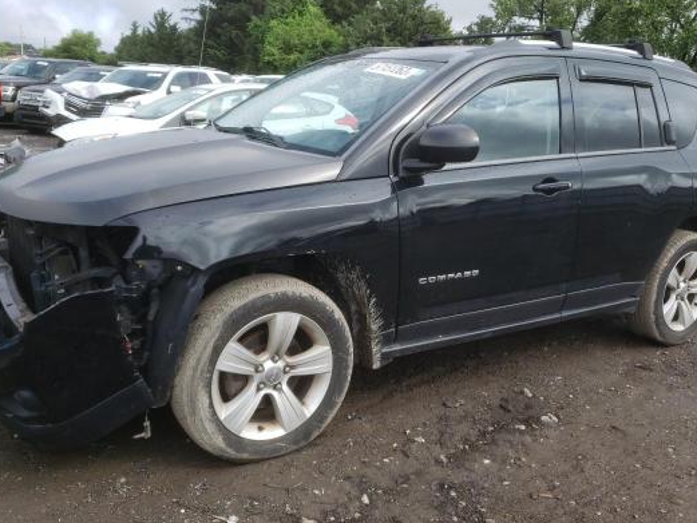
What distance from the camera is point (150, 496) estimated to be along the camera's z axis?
2.83 meters

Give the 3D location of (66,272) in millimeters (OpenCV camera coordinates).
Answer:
(-1141, 43, 2900)

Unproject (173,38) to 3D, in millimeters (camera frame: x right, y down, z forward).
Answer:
(-12381, -15788, 50423)

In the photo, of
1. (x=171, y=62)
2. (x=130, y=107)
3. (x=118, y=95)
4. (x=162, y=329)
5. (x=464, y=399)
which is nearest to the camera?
(x=162, y=329)

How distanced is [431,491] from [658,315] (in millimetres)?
2323

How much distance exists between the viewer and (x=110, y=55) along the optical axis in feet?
213

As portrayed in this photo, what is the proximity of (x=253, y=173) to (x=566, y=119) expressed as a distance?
1816mm

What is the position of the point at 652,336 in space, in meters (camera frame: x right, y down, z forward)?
(1.94, 0.48, 4.62)

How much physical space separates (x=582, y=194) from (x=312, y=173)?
1.56 meters

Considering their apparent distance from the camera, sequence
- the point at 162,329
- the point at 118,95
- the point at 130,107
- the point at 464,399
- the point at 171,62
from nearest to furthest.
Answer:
the point at 162,329
the point at 464,399
the point at 130,107
the point at 118,95
the point at 171,62

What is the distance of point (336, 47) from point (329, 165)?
28109 mm

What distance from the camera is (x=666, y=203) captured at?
4.19 m

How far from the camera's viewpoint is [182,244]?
8.77 feet

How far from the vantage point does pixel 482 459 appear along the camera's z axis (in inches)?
128

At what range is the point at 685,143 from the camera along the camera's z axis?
4.40 meters

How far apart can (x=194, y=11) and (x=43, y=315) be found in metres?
54.9

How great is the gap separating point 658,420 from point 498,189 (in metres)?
1.48

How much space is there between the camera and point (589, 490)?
3054mm

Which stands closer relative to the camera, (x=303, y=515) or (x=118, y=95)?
(x=303, y=515)

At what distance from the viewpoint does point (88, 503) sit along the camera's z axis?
9.06 ft

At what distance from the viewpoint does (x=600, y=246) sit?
12.9 ft

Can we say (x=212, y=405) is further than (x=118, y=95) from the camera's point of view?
No

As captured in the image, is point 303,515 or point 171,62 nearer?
point 303,515
